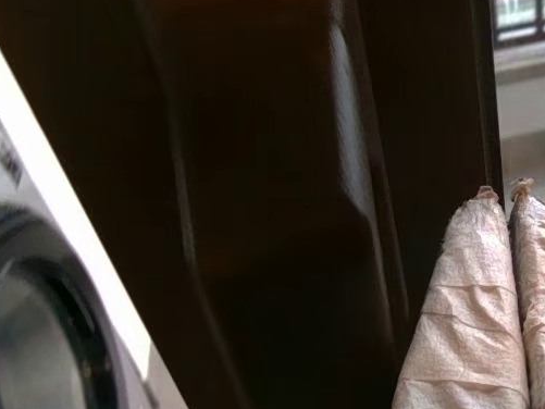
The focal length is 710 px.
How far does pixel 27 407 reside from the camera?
0.853m

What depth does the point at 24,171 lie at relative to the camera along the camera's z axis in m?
0.965

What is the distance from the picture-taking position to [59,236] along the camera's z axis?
3.188 feet

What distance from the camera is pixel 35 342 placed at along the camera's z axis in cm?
89.5

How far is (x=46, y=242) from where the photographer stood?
0.928 metres
